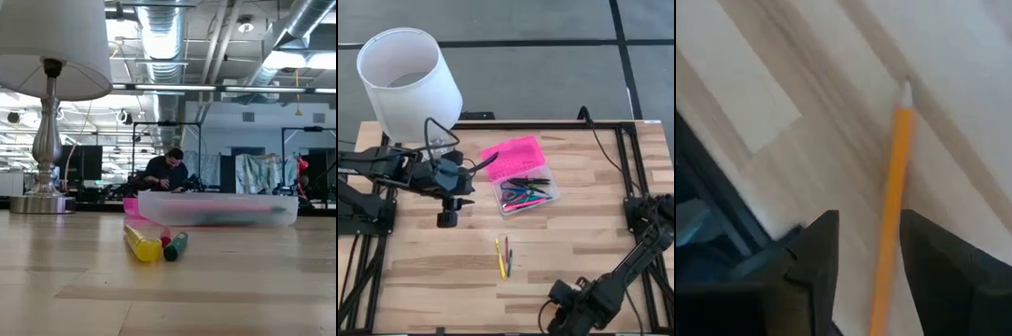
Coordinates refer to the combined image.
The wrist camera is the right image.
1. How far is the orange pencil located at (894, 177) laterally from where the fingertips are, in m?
Right: 0.014 meters.
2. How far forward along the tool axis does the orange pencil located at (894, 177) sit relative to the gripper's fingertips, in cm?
Approximately 3.2 centimeters.
